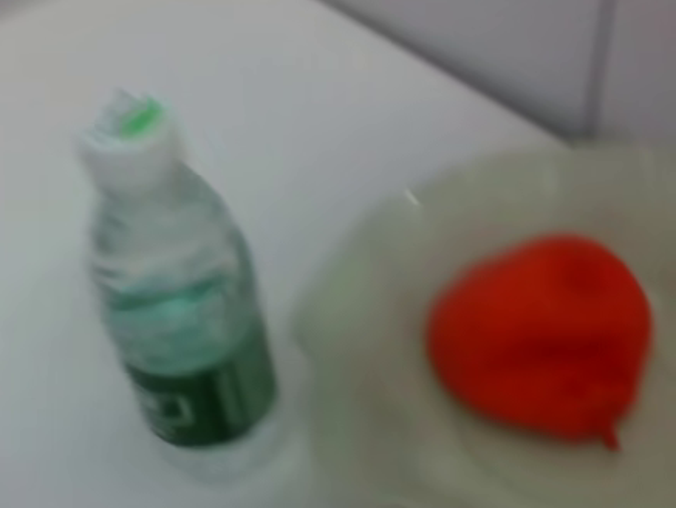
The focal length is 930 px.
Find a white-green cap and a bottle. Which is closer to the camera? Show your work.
White-green cap: at (133, 147), depth ~ 28.5 cm
Bottle: at (170, 262), depth ~ 31.6 cm
Compare the depths: 28.5 < 31.6
Closer: white-green cap
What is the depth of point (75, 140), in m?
0.591
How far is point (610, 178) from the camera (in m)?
0.408
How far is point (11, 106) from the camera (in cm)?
63.2
